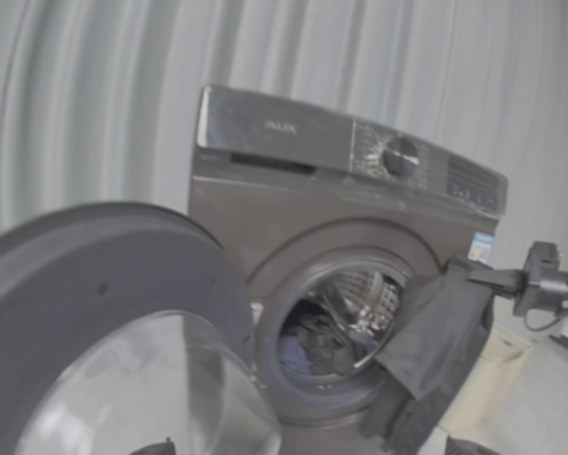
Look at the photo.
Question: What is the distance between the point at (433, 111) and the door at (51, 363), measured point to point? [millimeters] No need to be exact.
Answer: I'd say 1237mm.

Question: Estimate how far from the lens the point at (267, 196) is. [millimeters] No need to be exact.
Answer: 408mm, roughly.

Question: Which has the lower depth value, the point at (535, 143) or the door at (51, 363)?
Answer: That would be the door at (51, 363).

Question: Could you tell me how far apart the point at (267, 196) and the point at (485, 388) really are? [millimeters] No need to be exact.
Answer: Best guess: 976mm.

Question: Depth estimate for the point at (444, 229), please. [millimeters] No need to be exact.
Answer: It's roughly 486mm from the lens.

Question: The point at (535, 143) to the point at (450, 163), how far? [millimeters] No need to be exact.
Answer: About 1196mm, straight-line.

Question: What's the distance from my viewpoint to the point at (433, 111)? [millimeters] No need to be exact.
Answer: 1010mm.

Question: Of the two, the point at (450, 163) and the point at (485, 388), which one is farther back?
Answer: The more distant is the point at (485, 388).

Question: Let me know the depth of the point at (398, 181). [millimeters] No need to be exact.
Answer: 436mm or so.

